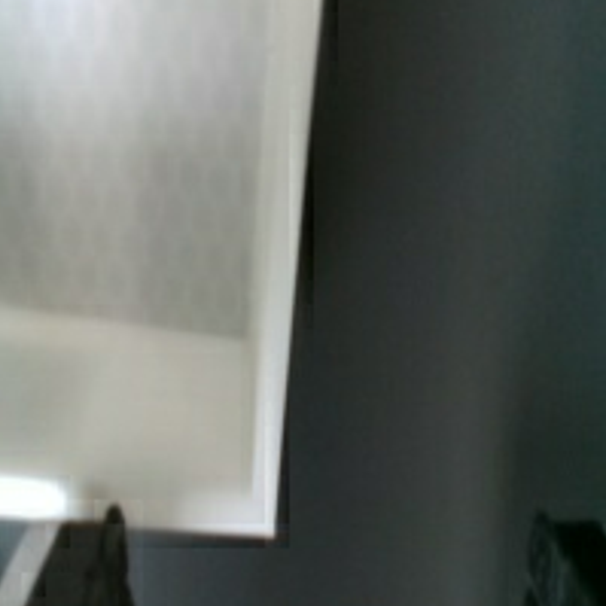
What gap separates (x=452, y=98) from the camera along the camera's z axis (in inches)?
4.88

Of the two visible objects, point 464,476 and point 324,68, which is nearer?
point 324,68

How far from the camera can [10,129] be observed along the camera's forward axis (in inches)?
4.46

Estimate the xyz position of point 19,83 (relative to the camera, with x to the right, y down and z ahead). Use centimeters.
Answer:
(-6.6, -2.9, 11.1)

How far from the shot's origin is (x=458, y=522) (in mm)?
152

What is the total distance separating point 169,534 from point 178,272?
4.6cm

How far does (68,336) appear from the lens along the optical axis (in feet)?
0.399

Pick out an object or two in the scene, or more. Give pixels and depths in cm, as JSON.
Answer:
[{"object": "white tray", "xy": [132, 239], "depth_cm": 12.2}]

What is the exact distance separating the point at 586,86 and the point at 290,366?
0.088m

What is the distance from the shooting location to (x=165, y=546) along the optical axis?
5.56 inches

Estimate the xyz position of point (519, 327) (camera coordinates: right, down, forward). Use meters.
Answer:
(0.062, 0.004, 0.140)

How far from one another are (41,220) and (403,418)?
0.102 m

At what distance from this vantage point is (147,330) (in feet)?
0.417

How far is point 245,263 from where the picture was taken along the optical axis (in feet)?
0.413

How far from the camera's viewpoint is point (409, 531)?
15.1 centimetres

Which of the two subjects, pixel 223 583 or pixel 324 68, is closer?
pixel 324 68
